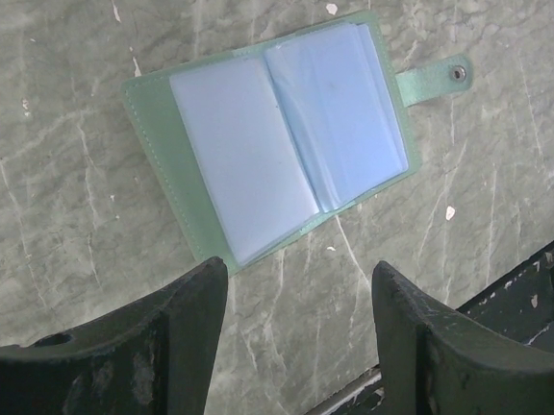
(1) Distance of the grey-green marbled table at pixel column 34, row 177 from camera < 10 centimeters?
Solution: no
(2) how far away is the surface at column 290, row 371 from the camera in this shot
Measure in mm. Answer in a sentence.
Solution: The surface at column 290, row 371 has a depth from the camera of 245 millimeters.
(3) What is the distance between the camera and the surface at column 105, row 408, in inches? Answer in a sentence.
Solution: The estimated depth of the surface at column 105, row 408 from the camera is 2.6 inches.
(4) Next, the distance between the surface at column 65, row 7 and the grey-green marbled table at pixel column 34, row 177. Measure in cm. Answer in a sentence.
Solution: The segment joining the surface at column 65, row 7 and the grey-green marbled table at pixel column 34, row 177 has a length of 7.5 centimeters.
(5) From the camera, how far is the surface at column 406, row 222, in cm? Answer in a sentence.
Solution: The distance from the camera to the surface at column 406, row 222 is 27.5 centimeters.
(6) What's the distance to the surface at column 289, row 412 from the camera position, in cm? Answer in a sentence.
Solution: Along the camera's viewing axis, the surface at column 289, row 412 is 24.6 centimeters out.
